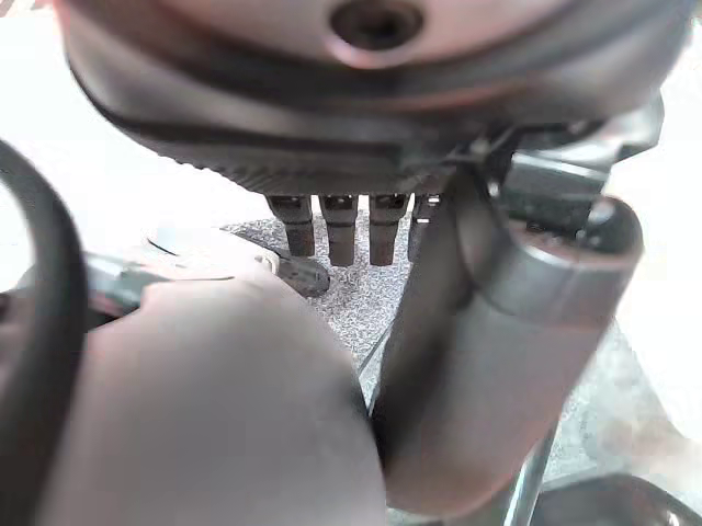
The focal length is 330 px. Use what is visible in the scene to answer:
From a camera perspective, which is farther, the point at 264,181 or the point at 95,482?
the point at 264,181

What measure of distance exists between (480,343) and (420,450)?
40 millimetres

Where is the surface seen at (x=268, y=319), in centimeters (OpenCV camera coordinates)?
(-2.3, 1.0, 7.8)

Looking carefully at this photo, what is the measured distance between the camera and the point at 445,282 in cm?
6.5

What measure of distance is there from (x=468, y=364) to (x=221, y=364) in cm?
4.9

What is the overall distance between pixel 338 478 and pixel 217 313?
0.043m

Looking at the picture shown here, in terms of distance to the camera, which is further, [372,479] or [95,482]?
[372,479]

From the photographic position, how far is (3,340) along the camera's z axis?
2.08 inches

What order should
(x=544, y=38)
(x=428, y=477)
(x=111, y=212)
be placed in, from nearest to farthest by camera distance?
1. (x=544, y=38)
2. (x=428, y=477)
3. (x=111, y=212)

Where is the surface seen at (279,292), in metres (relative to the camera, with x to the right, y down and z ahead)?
(-0.023, 0.004, 0.087)

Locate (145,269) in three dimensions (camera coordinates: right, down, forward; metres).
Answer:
(-0.050, -0.002, 0.075)

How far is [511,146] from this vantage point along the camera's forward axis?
0.054 meters

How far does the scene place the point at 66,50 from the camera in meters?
0.047

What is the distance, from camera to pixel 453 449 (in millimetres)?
82

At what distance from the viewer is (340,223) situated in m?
0.146

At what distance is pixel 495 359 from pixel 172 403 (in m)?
0.059

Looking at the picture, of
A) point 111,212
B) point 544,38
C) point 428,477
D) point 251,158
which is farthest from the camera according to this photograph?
point 111,212

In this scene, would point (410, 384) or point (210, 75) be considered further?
point (410, 384)

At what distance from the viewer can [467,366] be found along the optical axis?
68 millimetres

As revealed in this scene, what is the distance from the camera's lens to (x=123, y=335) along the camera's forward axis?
0.061 m

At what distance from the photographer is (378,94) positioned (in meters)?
0.049

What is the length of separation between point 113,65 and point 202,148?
1.7 cm

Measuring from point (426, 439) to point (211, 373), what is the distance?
0.054 meters
